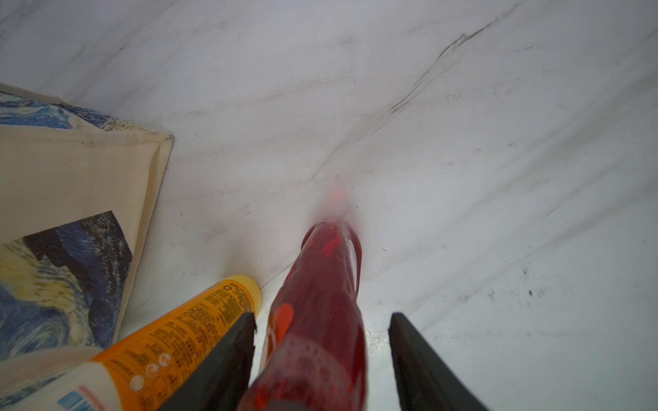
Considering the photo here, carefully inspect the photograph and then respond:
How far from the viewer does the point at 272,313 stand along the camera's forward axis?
0.081 meters

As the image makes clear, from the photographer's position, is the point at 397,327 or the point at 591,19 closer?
the point at 397,327

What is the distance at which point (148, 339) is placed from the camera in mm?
129

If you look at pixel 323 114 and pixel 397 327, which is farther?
pixel 323 114

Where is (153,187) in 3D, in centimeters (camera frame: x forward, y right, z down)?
(25.2, -18.4, -0.9)

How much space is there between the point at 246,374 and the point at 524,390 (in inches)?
10.23

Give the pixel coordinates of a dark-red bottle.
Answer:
(320, 285)

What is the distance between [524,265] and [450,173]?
10.0cm

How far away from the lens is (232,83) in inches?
9.74

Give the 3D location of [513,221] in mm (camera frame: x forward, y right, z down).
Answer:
(206, 173, 20)

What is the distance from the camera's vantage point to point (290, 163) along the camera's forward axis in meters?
0.237

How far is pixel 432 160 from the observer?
0.217m

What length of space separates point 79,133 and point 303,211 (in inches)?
7.44

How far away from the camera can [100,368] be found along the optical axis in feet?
0.347

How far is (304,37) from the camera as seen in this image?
23.6cm

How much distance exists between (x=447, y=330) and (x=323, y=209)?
157 millimetres

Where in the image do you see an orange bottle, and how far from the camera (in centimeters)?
(185, 331), 14.5 centimeters

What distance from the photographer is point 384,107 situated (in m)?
0.224
